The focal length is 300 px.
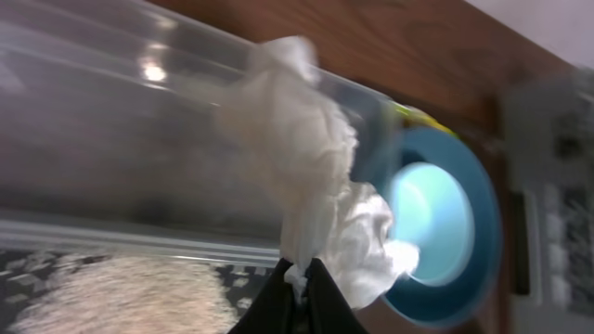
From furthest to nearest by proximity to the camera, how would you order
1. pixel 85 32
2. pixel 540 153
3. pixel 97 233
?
pixel 540 153, pixel 97 233, pixel 85 32

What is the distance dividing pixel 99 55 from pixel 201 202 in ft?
0.457

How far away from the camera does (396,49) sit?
15.54 inches

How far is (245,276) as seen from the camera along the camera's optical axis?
266 mm

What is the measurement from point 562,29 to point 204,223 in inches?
25.86

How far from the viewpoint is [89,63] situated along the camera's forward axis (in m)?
0.233

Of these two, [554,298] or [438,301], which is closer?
[438,301]

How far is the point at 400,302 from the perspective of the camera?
295 mm

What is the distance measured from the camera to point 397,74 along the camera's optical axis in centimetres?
38.9

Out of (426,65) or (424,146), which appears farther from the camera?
(426,65)

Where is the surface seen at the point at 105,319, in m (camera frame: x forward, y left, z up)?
(0.217, 0.141, -0.111)

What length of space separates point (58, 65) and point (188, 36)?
11.8cm

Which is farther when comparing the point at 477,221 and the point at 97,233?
the point at 477,221

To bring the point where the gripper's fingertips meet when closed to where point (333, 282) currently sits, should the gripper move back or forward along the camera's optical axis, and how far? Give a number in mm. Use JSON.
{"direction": "back", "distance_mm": 20}

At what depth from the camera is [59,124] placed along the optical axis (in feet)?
0.734

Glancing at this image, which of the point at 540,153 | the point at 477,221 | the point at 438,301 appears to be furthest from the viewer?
the point at 540,153

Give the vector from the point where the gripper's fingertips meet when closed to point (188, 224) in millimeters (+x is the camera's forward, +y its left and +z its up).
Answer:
(155, 91, -13)

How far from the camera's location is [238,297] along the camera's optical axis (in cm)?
26.1

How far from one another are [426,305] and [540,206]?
241 millimetres

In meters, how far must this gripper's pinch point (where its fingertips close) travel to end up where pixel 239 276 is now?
0.187

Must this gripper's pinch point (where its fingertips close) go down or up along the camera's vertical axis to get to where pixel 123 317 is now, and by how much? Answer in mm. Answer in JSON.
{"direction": "down", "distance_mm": 78}

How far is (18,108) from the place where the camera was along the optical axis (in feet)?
0.704

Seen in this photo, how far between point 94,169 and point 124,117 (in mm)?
47

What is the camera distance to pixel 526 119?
17.44 inches

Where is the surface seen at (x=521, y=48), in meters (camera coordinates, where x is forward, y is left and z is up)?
(0.531, -0.395, 0.212)

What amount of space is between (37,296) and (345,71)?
0.342 metres

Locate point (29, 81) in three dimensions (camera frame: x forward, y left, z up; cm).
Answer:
(21.9, 19.9, 6.4)
